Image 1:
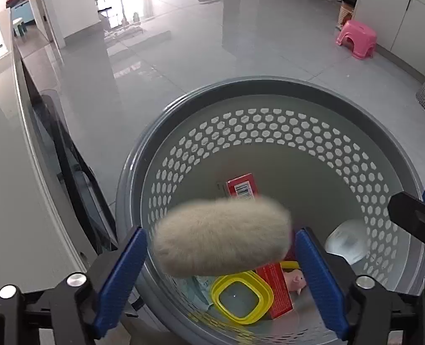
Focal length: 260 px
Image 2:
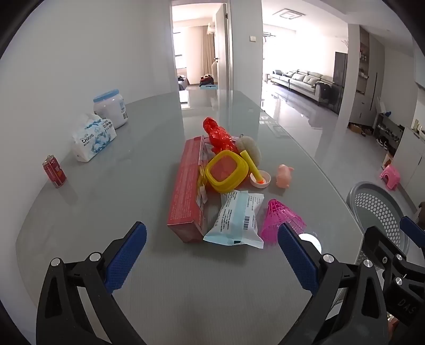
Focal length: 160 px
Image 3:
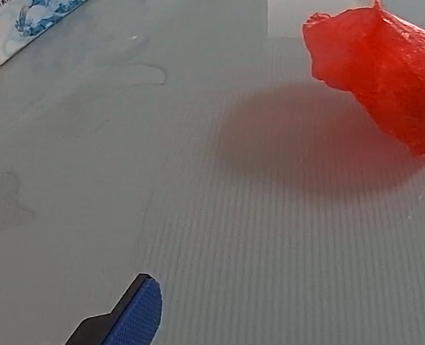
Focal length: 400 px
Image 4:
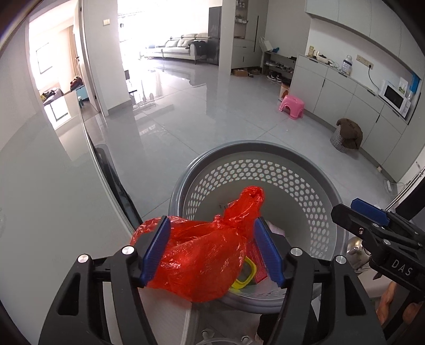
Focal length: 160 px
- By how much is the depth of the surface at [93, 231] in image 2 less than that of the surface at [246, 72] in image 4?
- 2634 millimeters
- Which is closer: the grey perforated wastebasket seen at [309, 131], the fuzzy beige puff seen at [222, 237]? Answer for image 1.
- the fuzzy beige puff
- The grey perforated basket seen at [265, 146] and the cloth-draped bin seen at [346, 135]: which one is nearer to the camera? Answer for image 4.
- the grey perforated basket
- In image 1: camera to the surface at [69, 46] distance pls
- 1767 millimeters
